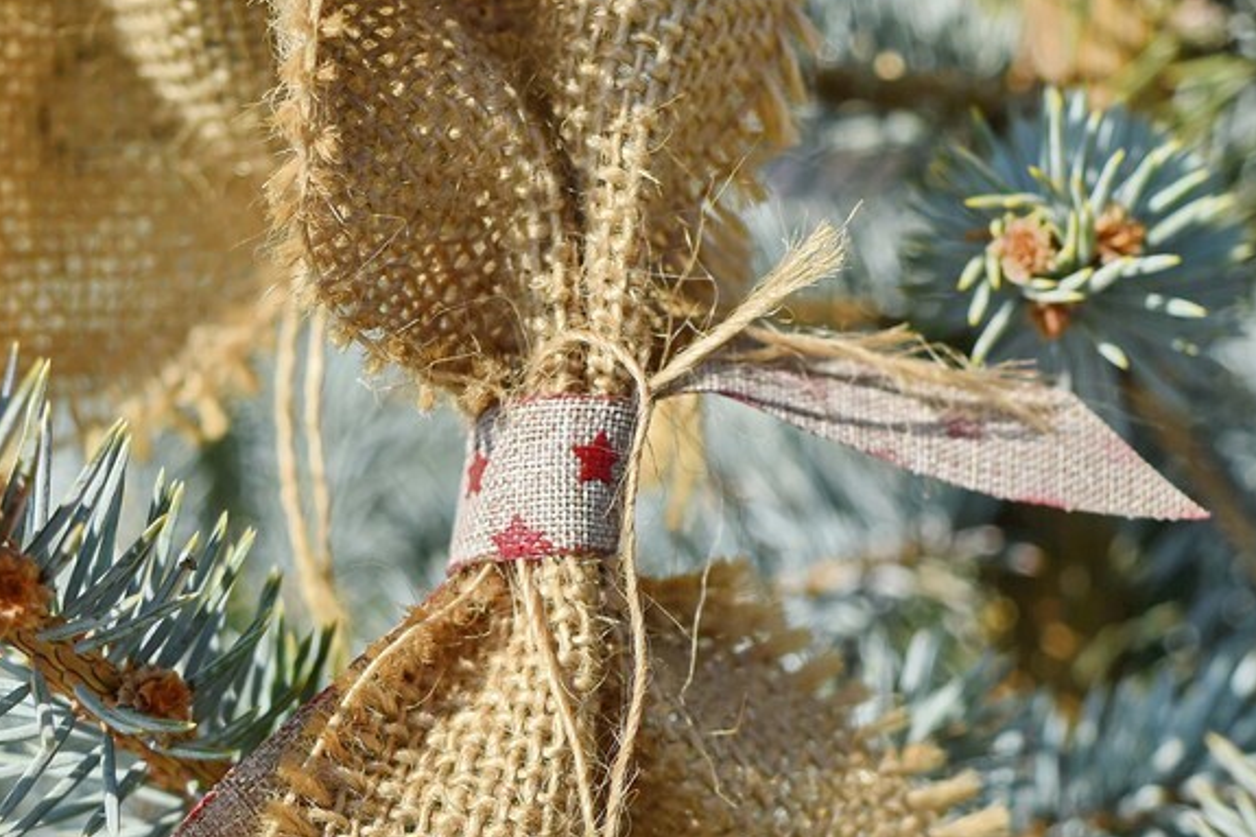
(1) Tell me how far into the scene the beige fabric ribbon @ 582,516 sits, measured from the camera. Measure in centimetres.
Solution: 22.4
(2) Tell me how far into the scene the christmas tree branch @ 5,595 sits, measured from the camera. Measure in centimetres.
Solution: 21.5
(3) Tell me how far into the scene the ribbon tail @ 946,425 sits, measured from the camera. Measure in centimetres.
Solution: 23.4
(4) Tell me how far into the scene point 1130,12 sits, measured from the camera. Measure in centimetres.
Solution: 29.7
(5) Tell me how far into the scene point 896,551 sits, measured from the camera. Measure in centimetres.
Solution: 34.0
